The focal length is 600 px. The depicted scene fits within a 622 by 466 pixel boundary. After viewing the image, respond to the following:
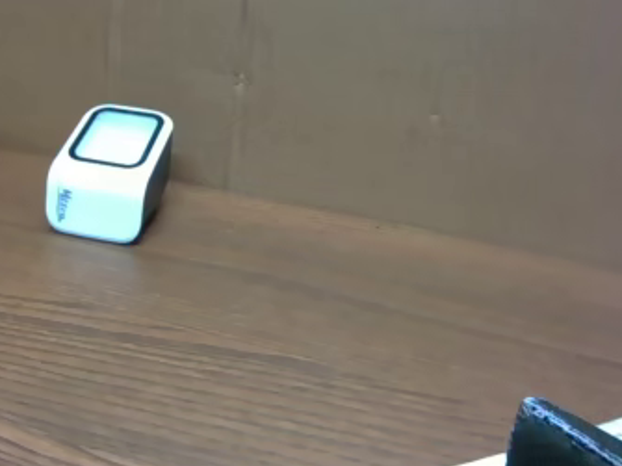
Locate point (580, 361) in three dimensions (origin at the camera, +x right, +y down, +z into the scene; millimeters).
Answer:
(191, 92, 475)

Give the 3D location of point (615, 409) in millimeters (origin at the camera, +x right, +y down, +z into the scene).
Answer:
(195, 115, 433)

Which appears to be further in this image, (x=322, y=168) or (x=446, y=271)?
(x=322, y=168)

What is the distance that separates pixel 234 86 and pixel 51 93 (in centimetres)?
22.1

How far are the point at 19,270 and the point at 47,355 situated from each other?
0.11m

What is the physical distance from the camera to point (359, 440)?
360mm

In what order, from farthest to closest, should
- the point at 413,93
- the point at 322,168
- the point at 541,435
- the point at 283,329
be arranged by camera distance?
the point at 322,168
the point at 413,93
the point at 283,329
the point at 541,435

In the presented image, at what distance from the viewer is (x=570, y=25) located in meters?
0.55

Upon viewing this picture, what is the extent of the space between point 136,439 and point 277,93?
0.39 metres

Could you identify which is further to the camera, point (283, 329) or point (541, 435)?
point (283, 329)

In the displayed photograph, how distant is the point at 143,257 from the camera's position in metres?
0.50

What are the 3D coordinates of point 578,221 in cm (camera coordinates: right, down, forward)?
(24.9, -1.1, 61.7)

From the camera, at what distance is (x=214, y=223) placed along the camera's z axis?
1.906 ft

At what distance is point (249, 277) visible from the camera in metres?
0.50

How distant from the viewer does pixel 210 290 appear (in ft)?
1.56

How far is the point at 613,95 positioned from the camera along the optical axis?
56.4 centimetres

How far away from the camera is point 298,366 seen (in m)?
0.41

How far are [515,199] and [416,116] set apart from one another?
125 millimetres

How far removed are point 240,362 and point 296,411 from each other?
0.05 meters

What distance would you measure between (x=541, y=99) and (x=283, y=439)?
0.40m

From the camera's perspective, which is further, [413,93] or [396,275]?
[413,93]

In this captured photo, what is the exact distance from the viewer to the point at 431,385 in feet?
1.37

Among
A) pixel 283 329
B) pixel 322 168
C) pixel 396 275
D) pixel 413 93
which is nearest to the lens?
pixel 283 329
